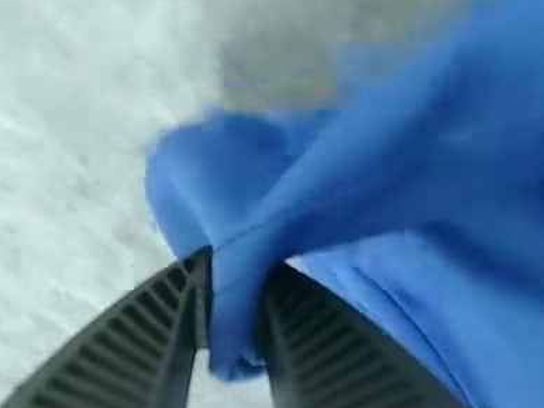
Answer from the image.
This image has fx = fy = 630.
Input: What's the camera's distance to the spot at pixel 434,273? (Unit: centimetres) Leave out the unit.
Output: 17.1
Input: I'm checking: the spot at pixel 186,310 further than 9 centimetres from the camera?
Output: yep
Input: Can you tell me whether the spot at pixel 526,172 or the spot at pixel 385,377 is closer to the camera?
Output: spot at pixel 385,377
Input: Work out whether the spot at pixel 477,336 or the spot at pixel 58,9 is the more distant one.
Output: spot at pixel 58,9
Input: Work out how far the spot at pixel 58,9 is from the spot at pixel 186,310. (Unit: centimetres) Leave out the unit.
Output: 15.5
